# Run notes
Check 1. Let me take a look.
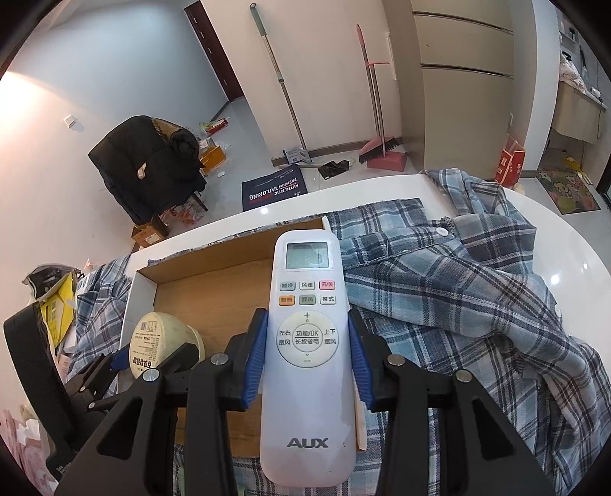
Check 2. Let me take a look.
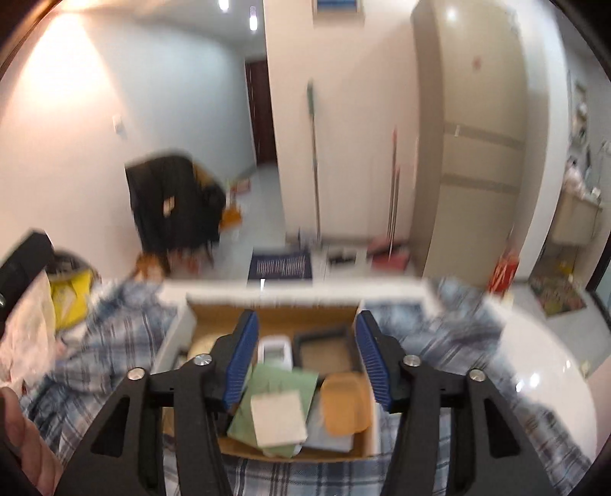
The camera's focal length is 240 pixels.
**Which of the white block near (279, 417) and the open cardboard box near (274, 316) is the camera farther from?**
the open cardboard box

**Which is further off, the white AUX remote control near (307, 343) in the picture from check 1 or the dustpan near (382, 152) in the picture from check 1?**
the dustpan

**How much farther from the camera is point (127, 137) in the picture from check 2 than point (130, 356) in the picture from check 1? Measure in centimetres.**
120.6 cm

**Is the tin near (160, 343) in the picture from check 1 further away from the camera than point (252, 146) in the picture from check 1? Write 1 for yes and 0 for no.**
0

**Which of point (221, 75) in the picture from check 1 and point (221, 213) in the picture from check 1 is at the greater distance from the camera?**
point (221, 75) in the picture from check 1

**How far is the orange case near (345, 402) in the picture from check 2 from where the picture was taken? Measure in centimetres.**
18.3 cm

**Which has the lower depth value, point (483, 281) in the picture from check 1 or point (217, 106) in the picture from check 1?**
point (483, 281) in the picture from check 1

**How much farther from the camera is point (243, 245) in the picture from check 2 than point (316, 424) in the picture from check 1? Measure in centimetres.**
181.7 cm

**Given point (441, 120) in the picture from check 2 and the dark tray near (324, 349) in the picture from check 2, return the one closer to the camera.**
the dark tray near (324, 349) in the picture from check 2

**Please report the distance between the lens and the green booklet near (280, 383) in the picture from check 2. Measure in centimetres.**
20.8 cm

